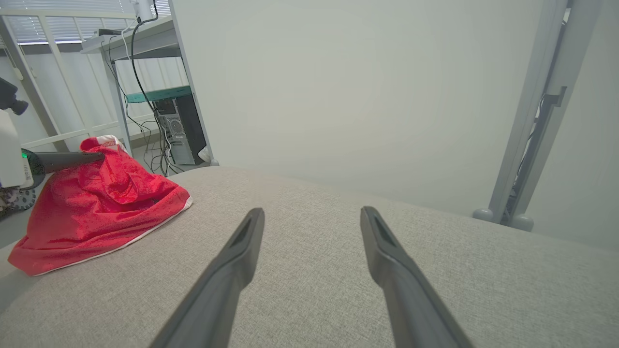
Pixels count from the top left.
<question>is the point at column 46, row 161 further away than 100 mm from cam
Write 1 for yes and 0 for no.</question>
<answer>1</answer>
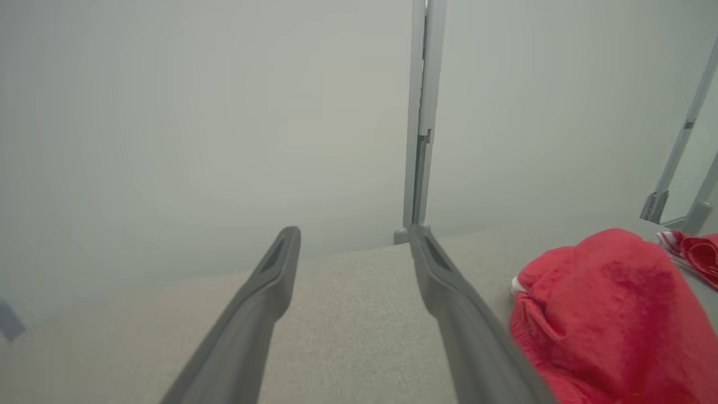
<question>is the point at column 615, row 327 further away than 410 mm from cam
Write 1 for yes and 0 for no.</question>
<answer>0</answer>
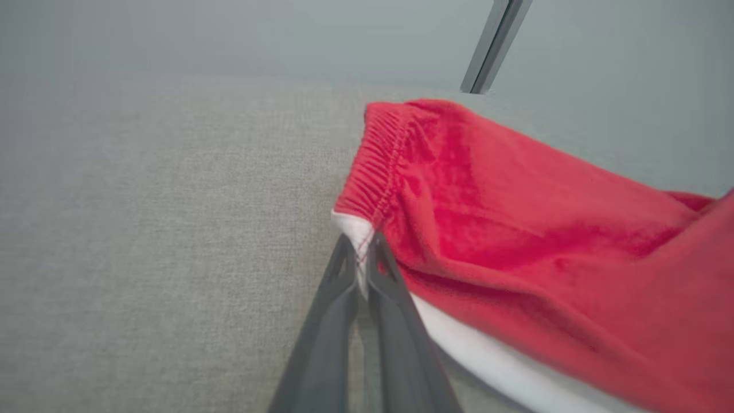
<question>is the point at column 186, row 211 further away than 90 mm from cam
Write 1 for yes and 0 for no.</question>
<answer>1</answer>
